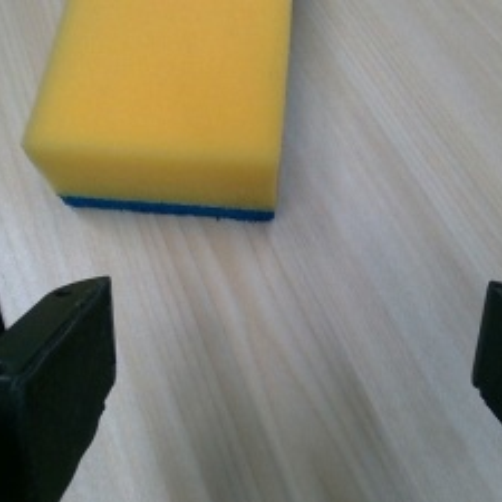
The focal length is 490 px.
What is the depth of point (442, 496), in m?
0.130
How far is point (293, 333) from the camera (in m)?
0.145
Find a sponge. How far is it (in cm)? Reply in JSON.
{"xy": [163, 101], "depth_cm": 13.3}
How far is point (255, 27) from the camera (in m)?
0.143
